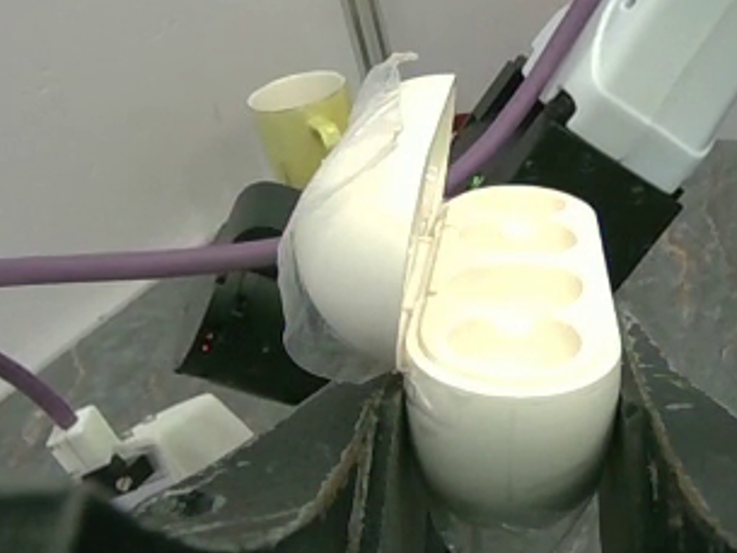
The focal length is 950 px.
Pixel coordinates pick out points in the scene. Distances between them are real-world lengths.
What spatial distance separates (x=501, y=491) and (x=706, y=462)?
0.024 m

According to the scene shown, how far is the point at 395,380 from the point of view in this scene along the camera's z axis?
11.3 centimetres

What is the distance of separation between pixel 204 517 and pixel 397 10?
97.4cm

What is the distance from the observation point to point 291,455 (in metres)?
0.093

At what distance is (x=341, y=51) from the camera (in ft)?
3.360

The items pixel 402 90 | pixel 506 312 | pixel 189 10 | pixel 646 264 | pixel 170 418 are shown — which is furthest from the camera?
pixel 189 10

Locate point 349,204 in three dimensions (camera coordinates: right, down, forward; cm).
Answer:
(-0.2, -0.8, 11.1)

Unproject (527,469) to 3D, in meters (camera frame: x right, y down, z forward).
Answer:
(0.017, 0.020, 0.099)

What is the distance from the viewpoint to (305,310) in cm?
11.7

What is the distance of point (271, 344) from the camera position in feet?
1.035

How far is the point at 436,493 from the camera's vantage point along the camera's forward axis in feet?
0.364

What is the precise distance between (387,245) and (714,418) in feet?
0.132

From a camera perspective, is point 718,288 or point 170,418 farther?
point 718,288

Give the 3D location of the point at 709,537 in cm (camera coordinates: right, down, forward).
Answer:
(2.3, 1.8, 6.3)

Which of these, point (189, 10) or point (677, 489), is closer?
point (677, 489)

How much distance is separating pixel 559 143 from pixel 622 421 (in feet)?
0.628

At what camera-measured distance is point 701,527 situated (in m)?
0.066

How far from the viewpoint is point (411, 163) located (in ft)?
0.379

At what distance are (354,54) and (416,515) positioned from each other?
0.965m

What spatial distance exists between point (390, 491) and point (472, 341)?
0.061 feet

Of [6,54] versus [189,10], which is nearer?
[6,54]

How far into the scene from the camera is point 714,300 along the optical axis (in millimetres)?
619

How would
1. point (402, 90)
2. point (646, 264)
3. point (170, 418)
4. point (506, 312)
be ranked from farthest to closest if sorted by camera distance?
point (646, 264) → point (170, 418) → point (402, 90) → point (506, 312)
